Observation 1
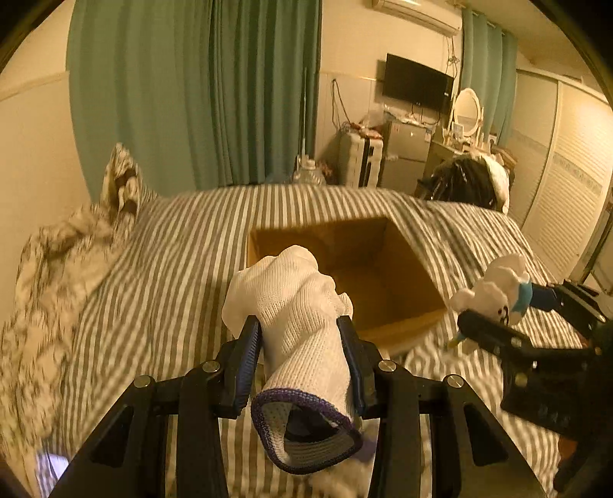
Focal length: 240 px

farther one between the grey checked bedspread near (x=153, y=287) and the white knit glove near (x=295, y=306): grey checked bedspread
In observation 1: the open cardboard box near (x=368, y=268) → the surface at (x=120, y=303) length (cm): 41.8
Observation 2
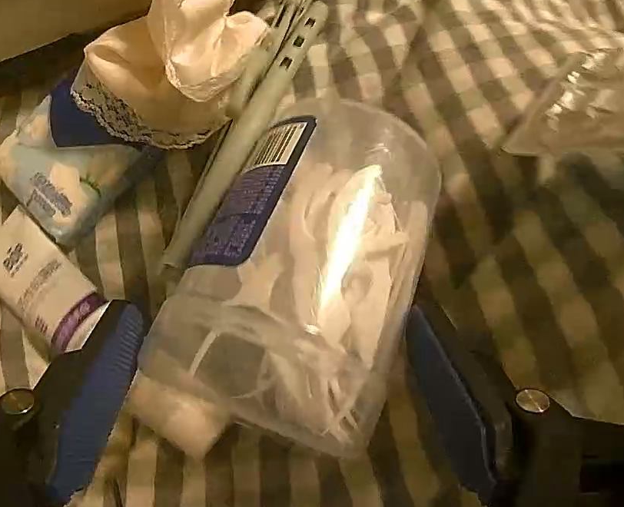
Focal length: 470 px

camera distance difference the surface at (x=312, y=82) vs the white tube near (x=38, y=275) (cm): 2.8
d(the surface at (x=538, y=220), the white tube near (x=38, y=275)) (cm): 16.5
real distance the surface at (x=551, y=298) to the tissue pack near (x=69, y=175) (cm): 15.9
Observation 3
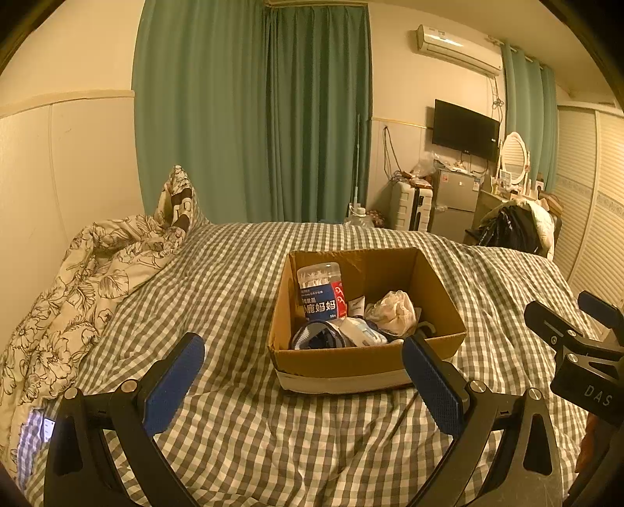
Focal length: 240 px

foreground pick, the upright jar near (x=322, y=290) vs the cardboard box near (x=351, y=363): cardboard box
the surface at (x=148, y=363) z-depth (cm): 26.9
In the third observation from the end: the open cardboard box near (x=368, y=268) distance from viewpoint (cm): 39.0
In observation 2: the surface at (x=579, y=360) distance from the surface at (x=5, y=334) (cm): 17.6
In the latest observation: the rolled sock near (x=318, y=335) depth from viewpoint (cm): 23.5
